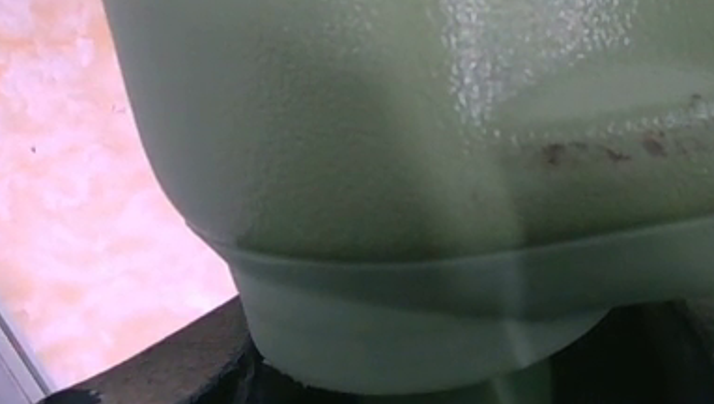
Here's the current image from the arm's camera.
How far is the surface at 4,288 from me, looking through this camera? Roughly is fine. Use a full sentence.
The surface at 4,288 appears at a camera distance of 44 cm.
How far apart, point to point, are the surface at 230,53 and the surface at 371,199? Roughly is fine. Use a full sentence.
Taking depth into account, the surface at 230,53 and the surface at 371,199 are 2 cm apart.
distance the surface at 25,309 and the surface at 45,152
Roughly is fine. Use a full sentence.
The Euclidean distance from the surface at 25,309 to the surface at 45,152 measures 9 cm.
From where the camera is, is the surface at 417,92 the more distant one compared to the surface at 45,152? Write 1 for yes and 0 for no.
0
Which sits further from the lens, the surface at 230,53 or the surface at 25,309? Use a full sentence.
Between the surface at 25,309 and the surface at 230,53, the greater distance from the camera belongs to the surface at 25,309.
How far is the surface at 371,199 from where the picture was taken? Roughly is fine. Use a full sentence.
From the look of it, the surface at 371,199 is 8 cm from the camera.
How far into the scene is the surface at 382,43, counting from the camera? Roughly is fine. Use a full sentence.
The z-distance from the camera to the surface at 382,43 is 7 cm.
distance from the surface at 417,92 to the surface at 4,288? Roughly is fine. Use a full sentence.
Measured in 3D, the distance from the surface at 417,92 to the surface at 4,288 is 41 cm.
